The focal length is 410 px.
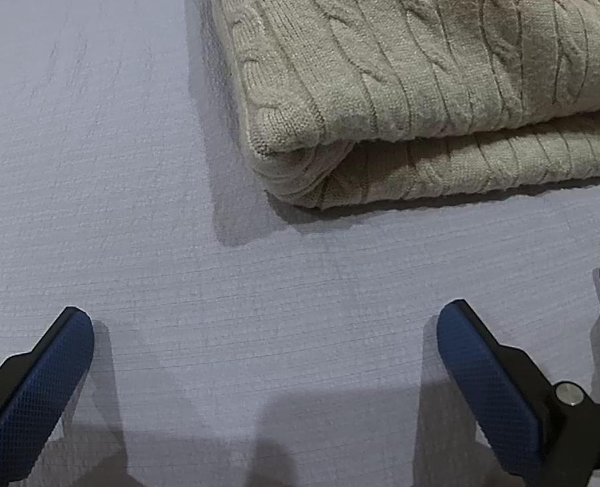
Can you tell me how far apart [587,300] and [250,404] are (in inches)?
4.90

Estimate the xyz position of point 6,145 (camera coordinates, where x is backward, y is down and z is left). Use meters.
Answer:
(-0.141, -0.039, 0.124)

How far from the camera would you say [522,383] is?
0.246 feet

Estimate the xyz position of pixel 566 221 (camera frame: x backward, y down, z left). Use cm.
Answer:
(-14.3, -0.6, -10.8)

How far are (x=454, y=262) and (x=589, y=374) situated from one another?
0.068 meters

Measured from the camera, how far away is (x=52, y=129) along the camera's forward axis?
0.146 m

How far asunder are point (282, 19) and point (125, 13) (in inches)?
5.35

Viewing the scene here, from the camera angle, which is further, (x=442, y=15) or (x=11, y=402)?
(x=442, y=15)

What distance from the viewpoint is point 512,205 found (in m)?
0.144

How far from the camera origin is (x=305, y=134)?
0.327 ft

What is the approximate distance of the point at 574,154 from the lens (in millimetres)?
142

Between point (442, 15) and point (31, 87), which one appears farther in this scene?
point (31, 87)

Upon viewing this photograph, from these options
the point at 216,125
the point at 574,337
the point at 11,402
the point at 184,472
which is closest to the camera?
the point at 11,402

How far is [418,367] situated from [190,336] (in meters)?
0.067

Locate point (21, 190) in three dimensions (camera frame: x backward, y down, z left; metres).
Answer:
(-0.132, -0.018, 0.106)

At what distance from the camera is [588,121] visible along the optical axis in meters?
0.148

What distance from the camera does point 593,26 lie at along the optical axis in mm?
114

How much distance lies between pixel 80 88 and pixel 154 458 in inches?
6.05

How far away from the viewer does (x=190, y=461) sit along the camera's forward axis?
99mm

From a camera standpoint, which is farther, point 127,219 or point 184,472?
point 127,219

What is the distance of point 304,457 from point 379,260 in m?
0.064

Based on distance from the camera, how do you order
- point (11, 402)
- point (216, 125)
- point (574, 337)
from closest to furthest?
point (11, 402) < point (574, 337) < point (216, 125)

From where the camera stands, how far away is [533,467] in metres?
0.060
